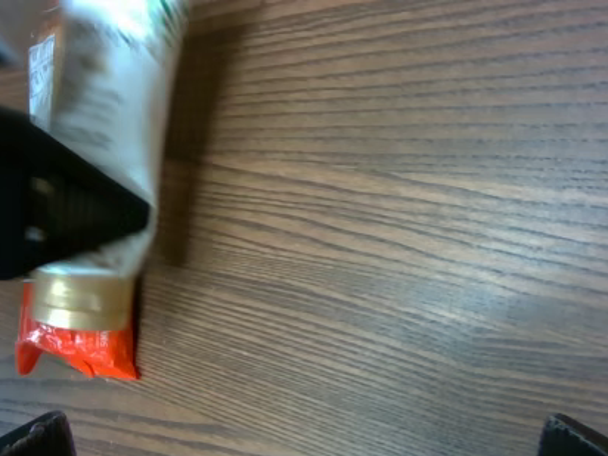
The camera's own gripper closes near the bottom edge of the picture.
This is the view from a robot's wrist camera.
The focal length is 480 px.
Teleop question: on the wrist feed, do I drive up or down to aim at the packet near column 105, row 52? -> up
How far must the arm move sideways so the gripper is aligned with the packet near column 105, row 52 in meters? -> 0.103 m to the left
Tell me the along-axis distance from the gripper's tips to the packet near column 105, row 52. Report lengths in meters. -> approximately 0.195 m
